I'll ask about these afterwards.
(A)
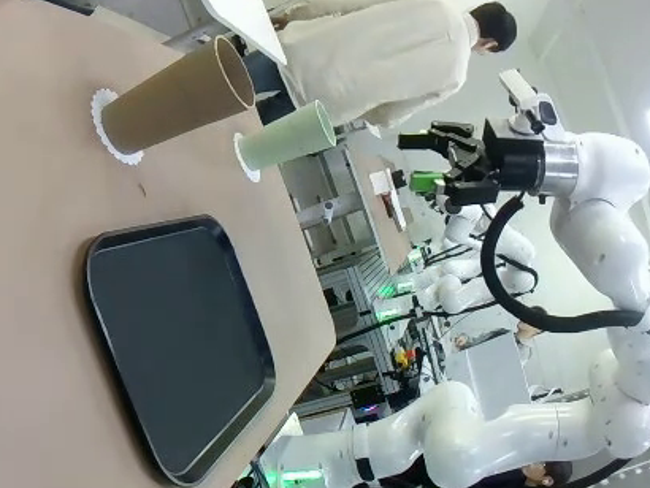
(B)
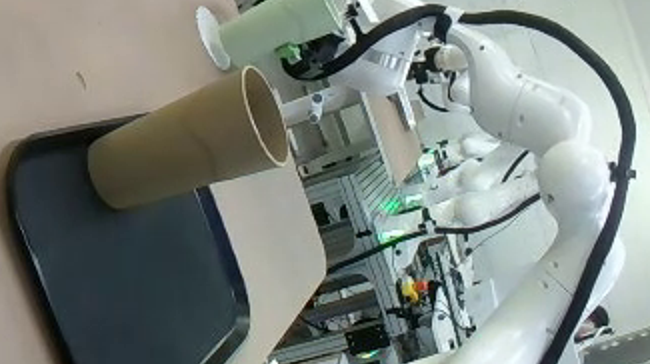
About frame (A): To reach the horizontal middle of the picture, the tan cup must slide right.
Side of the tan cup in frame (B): left.
